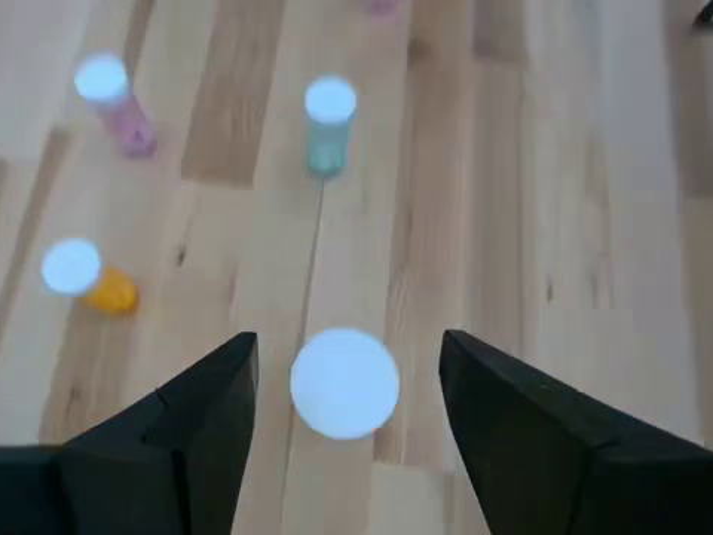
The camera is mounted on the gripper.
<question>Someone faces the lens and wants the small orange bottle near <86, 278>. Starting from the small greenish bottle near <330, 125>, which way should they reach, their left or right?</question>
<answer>right</answer>
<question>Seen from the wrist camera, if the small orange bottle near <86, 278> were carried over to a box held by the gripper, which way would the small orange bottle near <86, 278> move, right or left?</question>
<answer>right</answer>
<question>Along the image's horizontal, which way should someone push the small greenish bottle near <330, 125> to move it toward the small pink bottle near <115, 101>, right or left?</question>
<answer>left</answer>
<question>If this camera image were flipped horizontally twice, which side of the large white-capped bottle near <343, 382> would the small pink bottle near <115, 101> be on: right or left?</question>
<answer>left</answer>
